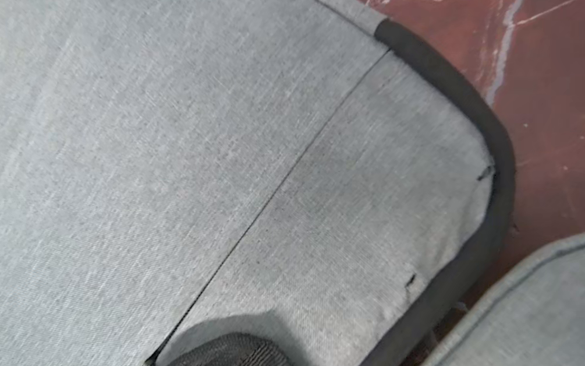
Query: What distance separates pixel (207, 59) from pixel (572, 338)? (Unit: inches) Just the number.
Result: 6.6
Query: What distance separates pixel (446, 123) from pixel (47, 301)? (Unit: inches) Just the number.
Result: 7.9
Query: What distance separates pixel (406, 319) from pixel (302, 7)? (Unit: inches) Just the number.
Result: 4.7
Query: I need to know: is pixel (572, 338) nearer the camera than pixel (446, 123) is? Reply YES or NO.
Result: YES
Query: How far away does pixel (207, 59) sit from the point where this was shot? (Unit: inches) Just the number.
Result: 7.0
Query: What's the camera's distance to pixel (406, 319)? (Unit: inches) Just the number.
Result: 5.3
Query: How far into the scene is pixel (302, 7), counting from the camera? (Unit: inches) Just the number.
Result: 6.5
